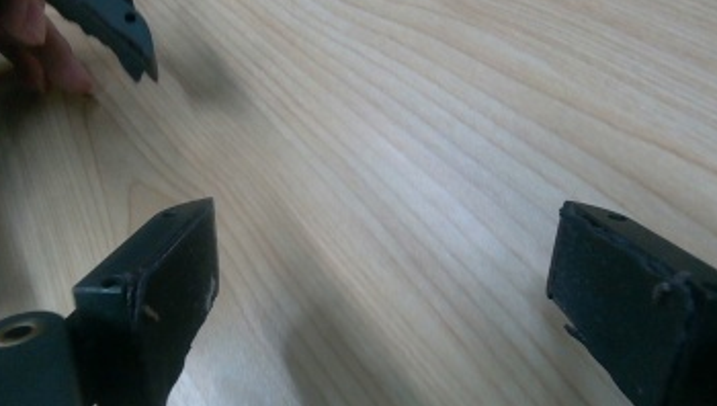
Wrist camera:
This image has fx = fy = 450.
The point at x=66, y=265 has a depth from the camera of 5.5 in.
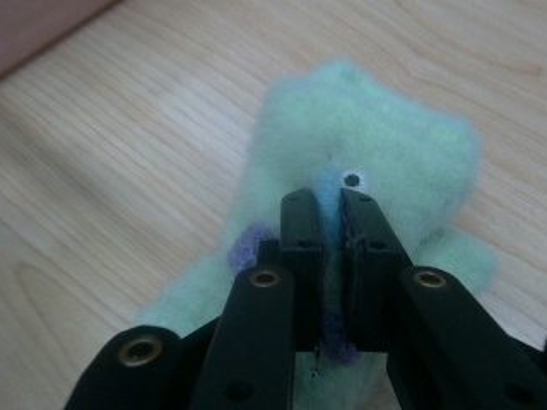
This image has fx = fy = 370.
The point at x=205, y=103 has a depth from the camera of 6.9 in.
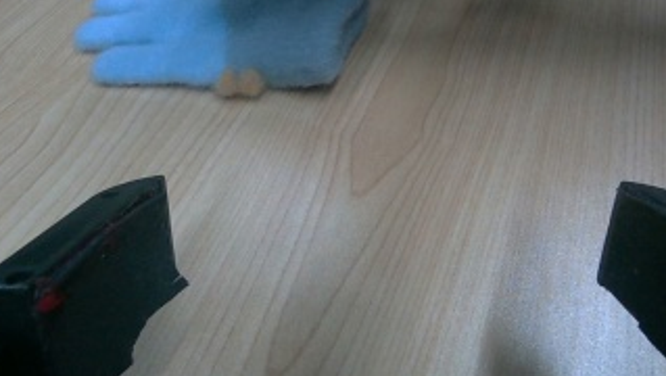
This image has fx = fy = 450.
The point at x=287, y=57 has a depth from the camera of 6.6 in.
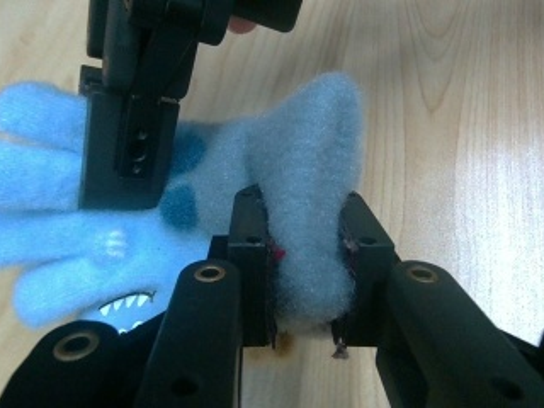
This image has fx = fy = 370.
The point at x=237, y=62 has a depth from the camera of 8.4 in.
